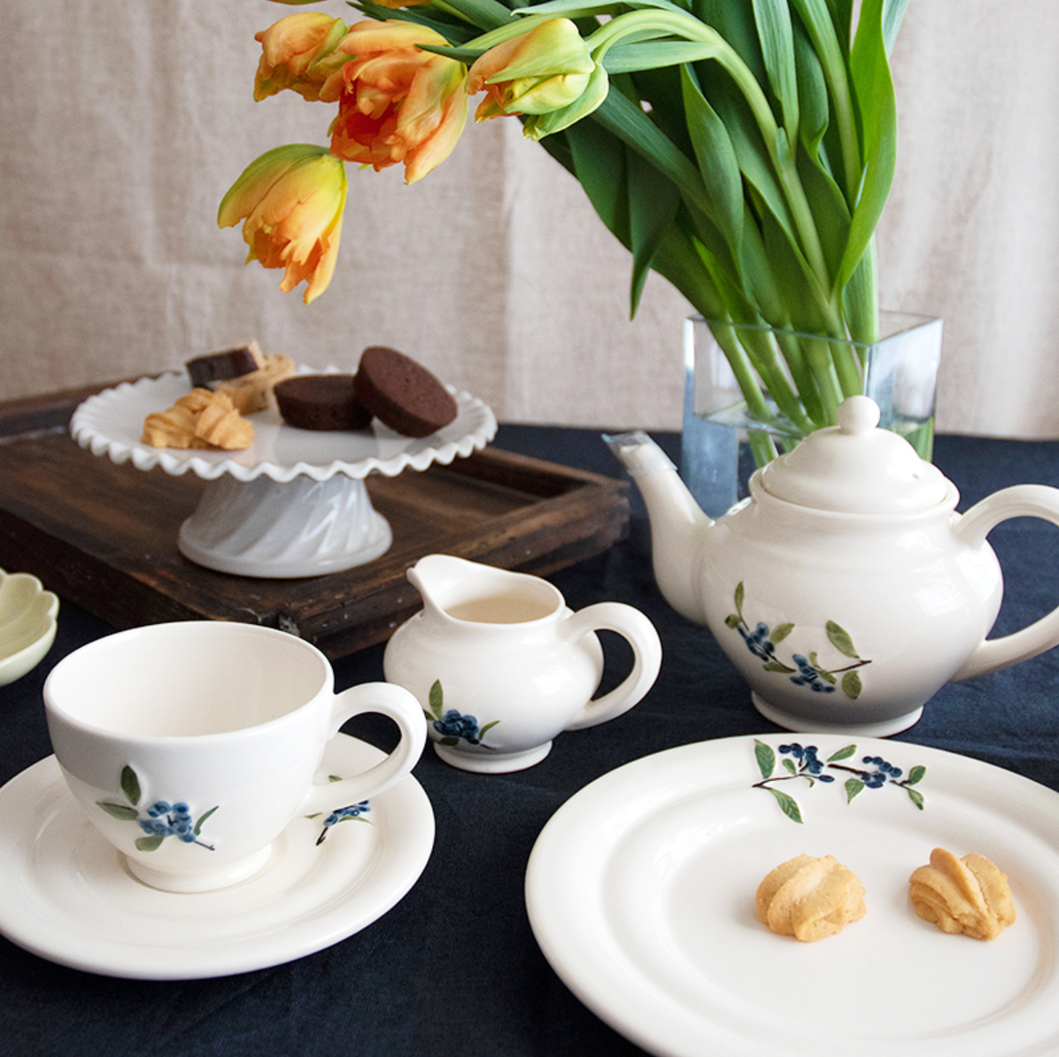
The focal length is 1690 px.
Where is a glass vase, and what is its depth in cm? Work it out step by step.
Position in the image: (793, 394)
Edge pixels: (684, 424), (939, 354)
Apparent span = sqrt((939 - 684)^2 + (424 - 354)^2) = 264 px
Real span ≈ 14.5 cm
Distance = focal length * real span / apparent span = 1690 * 14.5 / 264 = 92.8 cm
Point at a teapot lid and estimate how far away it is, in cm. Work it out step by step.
Position in the image: (854, 468)
Edge pixels: (768, 464), (944, 474)
Apparent span = sqrt((944 - 768)^2 + (474 - 464)^2) = 176 px
Real span ≈ 7.9 cm
Distance = focal length * real span / apparent span = 1690 * 7.9 / 176 = 75.9 cm
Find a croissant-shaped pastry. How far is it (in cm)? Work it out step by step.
Position in the image: (198, 424)
Edge pixels: (143, 425), (249, 422)
Apparent span = sqrt((249 - 143)^2 + (425 - 422)^2) = 106 px
Real span ≈ 5.7 cm
Distance = focal length * real span / apparent span = 1690 * 5.7 / 106 = 90.9 cm
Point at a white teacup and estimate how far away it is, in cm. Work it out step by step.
Position in the image: (209, 744)
Edge pixels: (56, 748), (421, 738)
Apparent span = sqrt((421 - 56)^2 + (748 - 738)^2) = 365 px
Real span ≈ 14.3 cm
Distance = focal length * real span / apparent span = 1690 * 14.3 / 365 = 66.2 cm
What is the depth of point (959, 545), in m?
0.767
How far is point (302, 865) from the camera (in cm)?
67.8
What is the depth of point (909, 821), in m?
0.716
